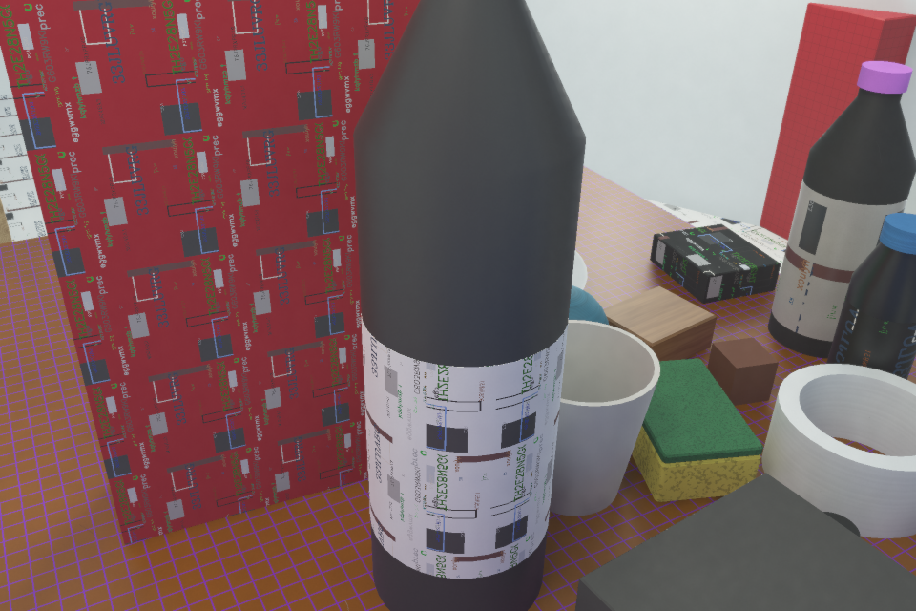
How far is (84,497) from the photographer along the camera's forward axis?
0.476m

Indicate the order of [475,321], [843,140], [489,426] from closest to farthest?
[475,321]
[489,426]
[843,140]

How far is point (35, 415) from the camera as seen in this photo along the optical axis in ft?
1.768

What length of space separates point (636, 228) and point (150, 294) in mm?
524

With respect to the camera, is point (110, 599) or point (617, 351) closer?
point (110, 599)

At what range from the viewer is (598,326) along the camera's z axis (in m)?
0.484

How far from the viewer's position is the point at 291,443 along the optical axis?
0.458 meters

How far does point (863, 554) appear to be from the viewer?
0.390 m

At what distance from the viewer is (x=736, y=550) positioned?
39.1cm

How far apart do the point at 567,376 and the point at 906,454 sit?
211 mm

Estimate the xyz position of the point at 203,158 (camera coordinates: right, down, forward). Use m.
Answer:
(-0.110, -0.064, 0.366)

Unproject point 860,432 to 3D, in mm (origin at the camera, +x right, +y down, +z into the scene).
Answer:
(252, 80, 528)

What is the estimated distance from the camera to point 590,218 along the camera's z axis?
820 millimetres

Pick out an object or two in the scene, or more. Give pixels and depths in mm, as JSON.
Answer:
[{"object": "bottle", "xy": [882, 304], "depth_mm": 502}]

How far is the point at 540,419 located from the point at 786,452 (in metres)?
0.199

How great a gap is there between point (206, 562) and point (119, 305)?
0.477 ft

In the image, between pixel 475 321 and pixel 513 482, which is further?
pixel 513 482

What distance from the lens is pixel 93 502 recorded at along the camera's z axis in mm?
473
